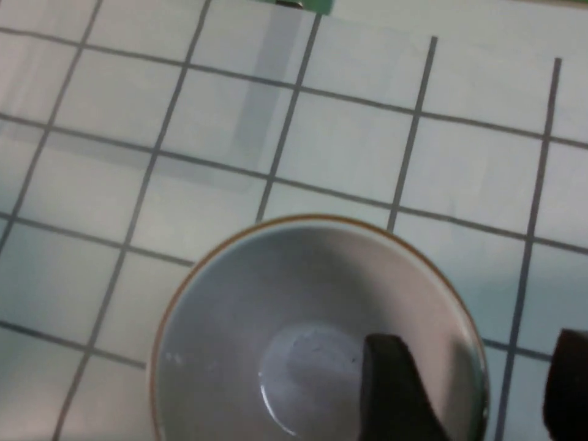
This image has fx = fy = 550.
nearer item, the spot at pixel column 142, row 41 vs the spot at pixel column 85, row 358:
The spot at pixel column 85, row 358
depth reading for the spot at pixel column 89, row 181:
218 millimetres
sensor-to-spot at pixel column 430, row 232 distance:
203 millimetres
measured depth of the spot at pixel column 489, row 56:
221 millimetres
the spot at pixel column 304, row 348 camera distance:
184 millimetres
the spot at pixel column 125, row 263 depth:
207 millimetres
